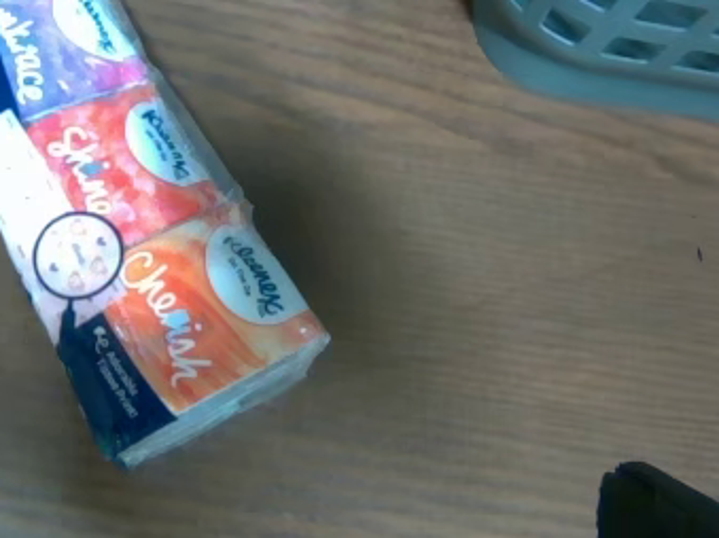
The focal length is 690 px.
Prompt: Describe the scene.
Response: A plastic-wrapped bundle of colorful Kleenex tissue packs lies at the left, with words such as "Shine" and "Cherish" on it. Part of a grey-blue plastic item with a grid of holes shows at the top right. A dark shape, probably part of the gripper, pokes in at the bottom right.

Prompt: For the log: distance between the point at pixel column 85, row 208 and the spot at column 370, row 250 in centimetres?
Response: About 12.1 cm.

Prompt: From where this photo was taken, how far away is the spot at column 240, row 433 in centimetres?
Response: About 24.7 cm.

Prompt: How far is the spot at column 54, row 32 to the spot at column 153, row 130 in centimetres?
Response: About 5.0 cm.

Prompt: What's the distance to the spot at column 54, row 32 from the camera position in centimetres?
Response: About 21.9 cm.

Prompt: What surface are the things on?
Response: They are on a brown surface with a wood grain.

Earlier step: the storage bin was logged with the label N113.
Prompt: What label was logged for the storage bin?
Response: The storage bin was logged with the label N113.

